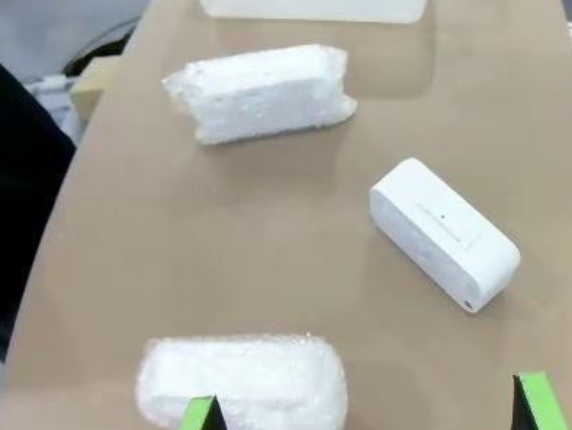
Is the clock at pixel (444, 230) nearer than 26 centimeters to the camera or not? nope
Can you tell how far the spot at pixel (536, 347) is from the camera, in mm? 414 millimeters
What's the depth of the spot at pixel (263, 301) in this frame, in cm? 47.4 centimeters
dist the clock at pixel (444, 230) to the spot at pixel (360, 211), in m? 0.116 meters
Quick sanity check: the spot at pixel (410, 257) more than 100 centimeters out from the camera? nope
